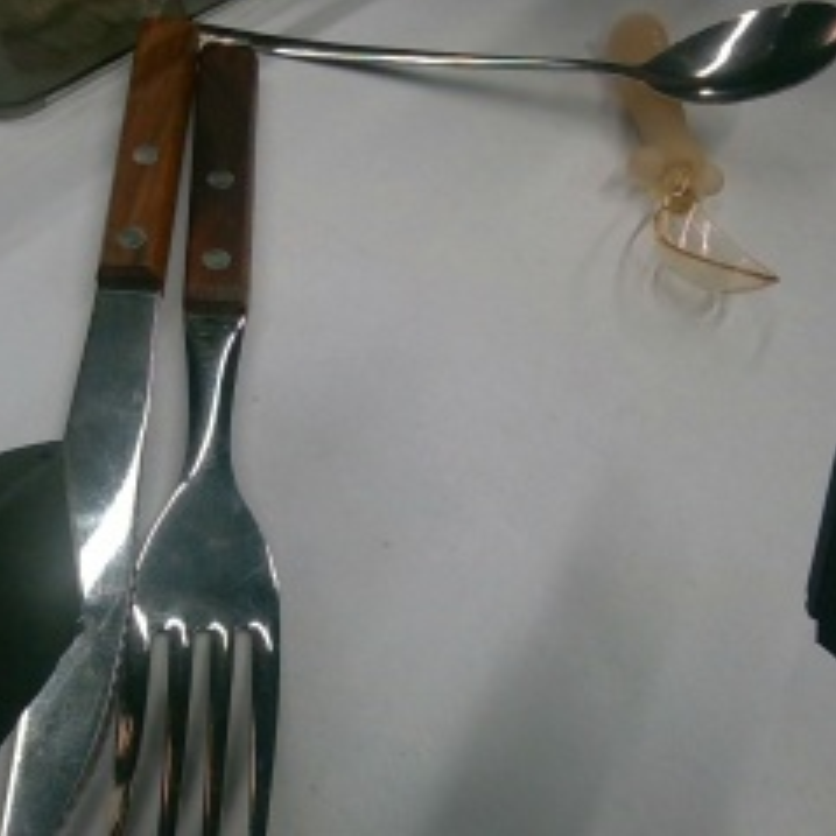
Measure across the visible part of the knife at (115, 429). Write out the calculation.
True size ~ 1.4 cm
Opposite edges: (67, 422), (143, 434)
Apparent size = sqrt((143 - 67)**2 + (434 - 422)**2) = 77 px
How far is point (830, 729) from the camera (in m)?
0.127
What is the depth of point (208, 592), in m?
0.124
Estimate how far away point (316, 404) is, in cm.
15.3
